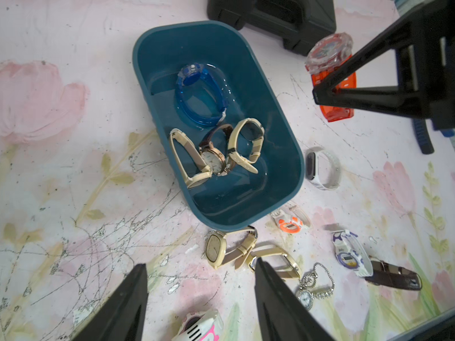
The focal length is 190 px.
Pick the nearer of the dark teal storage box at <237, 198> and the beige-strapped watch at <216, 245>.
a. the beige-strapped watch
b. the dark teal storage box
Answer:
a.
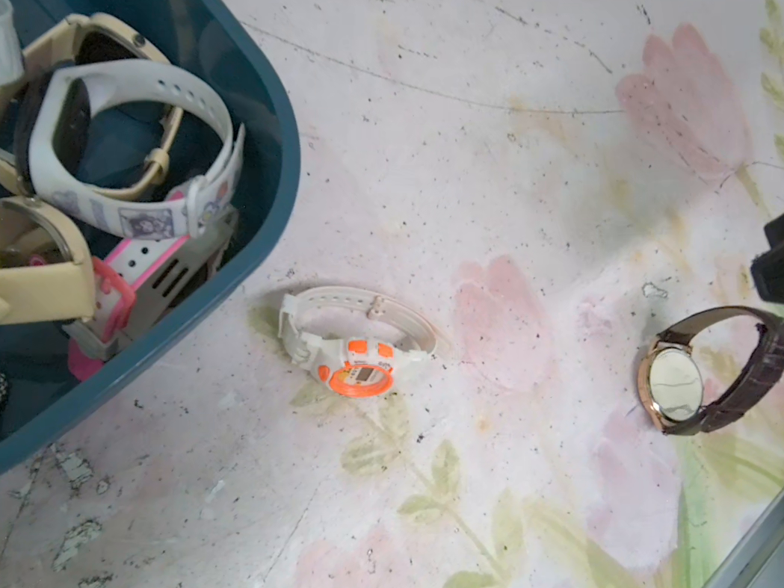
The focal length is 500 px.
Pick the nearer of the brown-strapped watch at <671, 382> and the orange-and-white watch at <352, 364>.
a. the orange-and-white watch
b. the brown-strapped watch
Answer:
a.
